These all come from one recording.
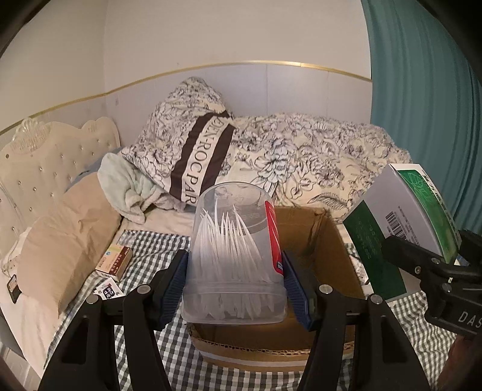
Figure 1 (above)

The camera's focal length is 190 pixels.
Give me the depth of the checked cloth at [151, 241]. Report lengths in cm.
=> 50.4
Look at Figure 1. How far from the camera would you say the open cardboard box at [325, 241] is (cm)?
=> 33.6
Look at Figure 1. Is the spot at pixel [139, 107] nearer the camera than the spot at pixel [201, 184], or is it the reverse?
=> spot at pixel [201, 184]
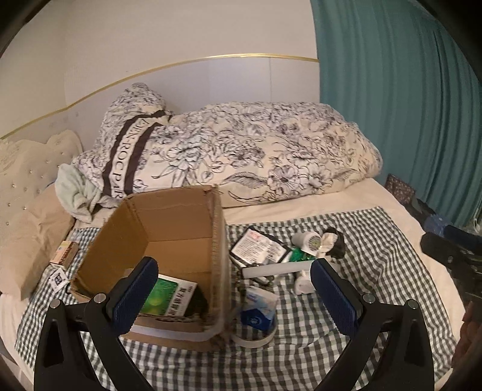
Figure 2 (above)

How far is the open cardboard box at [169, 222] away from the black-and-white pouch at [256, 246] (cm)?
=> 21.1
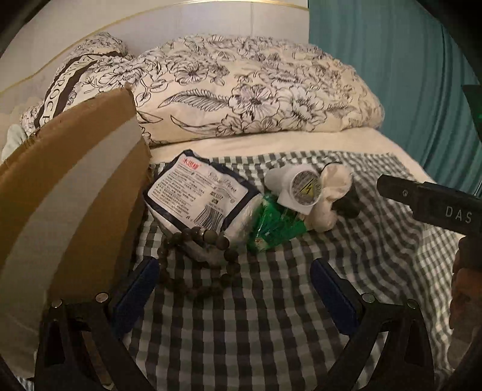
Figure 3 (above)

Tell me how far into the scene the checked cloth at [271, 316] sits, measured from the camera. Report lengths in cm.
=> 13.3
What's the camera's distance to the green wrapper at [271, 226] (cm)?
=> 17.7
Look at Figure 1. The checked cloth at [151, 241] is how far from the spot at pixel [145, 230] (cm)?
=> 5.1
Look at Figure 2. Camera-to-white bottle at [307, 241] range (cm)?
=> 33.3
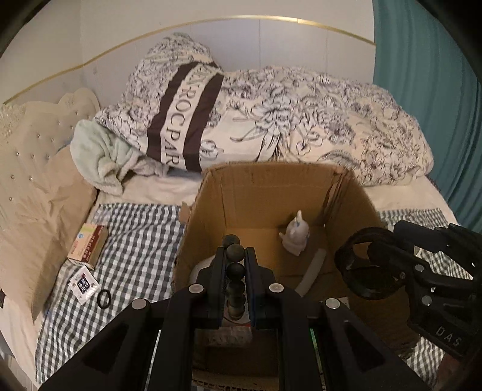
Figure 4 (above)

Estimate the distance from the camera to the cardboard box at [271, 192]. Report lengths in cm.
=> 29.3
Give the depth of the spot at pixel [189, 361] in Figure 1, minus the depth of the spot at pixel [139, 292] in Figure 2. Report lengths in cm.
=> 15.7
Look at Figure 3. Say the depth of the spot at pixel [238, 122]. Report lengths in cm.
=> 33.5
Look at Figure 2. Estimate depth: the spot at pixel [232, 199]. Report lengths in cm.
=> 53.3
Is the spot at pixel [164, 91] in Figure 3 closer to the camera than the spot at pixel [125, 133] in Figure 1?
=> Yes
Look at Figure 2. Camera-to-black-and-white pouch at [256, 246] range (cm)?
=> 37.5
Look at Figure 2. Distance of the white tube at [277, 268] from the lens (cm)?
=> 31.8
